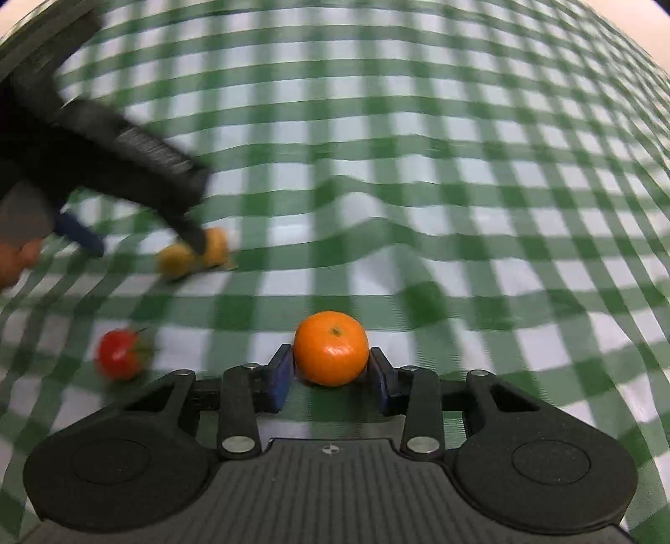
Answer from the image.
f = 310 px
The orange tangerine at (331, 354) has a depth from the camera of 0.124 meters.
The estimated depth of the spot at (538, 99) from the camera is 0.273 meters.
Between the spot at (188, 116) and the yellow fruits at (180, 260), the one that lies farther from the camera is the spot at (188, 116).
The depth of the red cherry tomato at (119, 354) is 0.136 meters.
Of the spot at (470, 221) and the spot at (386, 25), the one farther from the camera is the spot at (386, 25).
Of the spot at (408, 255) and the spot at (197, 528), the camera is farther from the spot at (408, 255).
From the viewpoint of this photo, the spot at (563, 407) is 0.124 meters away.
